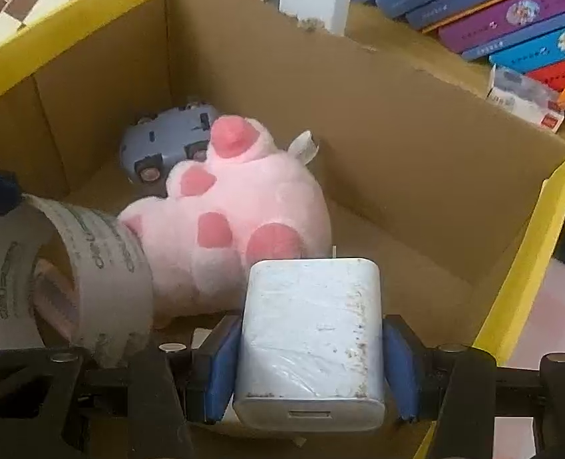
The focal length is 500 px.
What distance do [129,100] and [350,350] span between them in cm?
22.2

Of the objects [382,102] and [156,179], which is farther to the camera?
[156,179]

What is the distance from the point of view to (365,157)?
0.249 metres

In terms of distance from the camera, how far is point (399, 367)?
0.375 feet

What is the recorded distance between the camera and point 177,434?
0.069 m

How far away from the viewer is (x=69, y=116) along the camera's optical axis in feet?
0.812

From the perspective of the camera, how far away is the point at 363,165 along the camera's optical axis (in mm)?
254

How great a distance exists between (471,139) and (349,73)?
63mm

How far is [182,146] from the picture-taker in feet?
0.830

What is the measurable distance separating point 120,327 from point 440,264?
17.7 cm

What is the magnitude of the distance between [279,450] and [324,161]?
0.153 m

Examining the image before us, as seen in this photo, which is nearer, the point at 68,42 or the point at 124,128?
the point at 68,42

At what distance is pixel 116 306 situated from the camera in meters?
0.182

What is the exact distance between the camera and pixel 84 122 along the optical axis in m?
0.260

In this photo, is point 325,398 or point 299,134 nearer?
point 325,398

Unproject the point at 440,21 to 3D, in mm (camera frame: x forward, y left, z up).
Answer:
(319, -112, 148)

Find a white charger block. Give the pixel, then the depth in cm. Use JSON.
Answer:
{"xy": [312, 344], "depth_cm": 13.2}

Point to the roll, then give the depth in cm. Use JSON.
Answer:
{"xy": [60, 279], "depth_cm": 23.7}

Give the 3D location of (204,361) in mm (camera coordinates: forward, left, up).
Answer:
(108, 18, -30)
